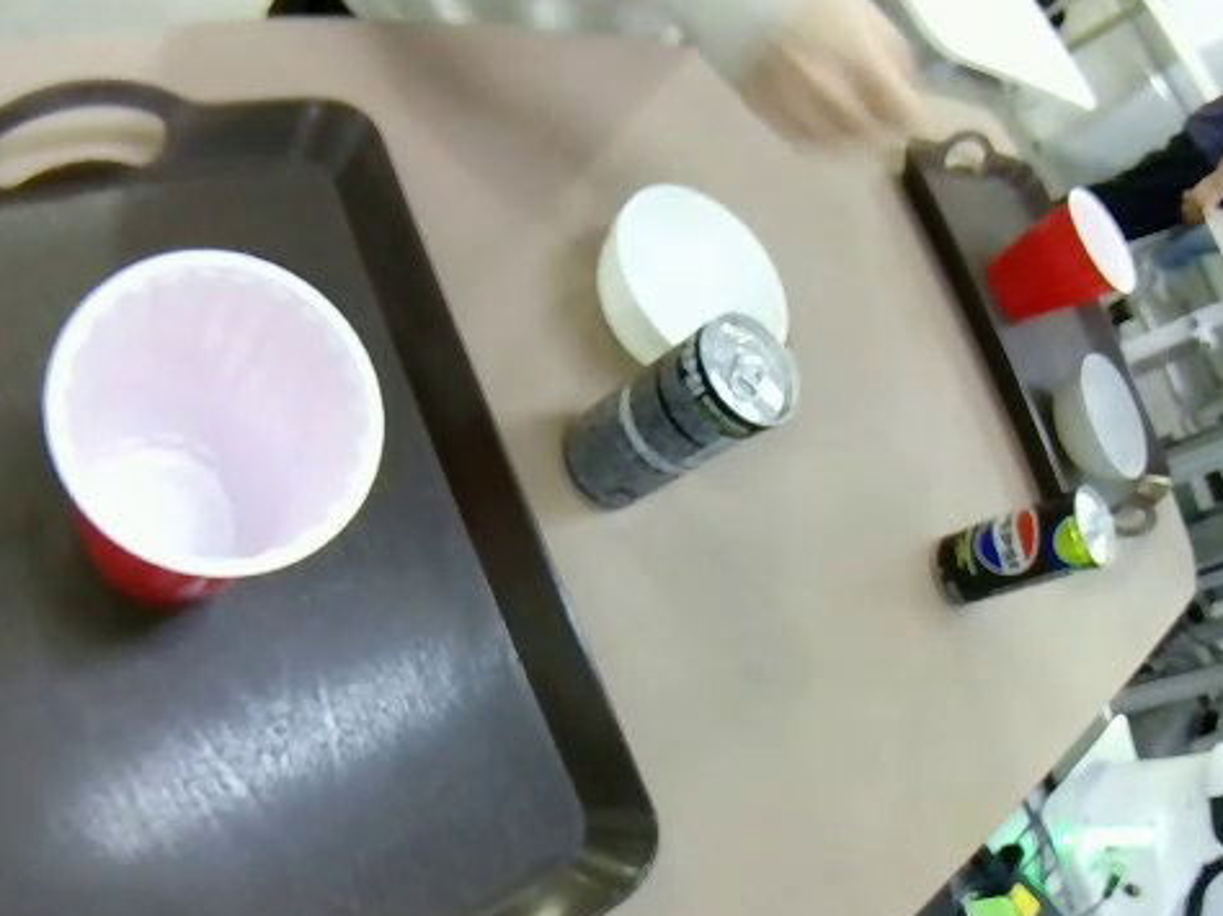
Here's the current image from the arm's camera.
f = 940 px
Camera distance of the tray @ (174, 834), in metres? 0.29 metres.
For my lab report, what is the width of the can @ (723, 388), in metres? 0.04 metres.
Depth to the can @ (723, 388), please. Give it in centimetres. 36 centimetres.
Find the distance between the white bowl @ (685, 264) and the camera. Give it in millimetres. 463 millimetres.
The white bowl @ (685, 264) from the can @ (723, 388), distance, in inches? 5 inches.
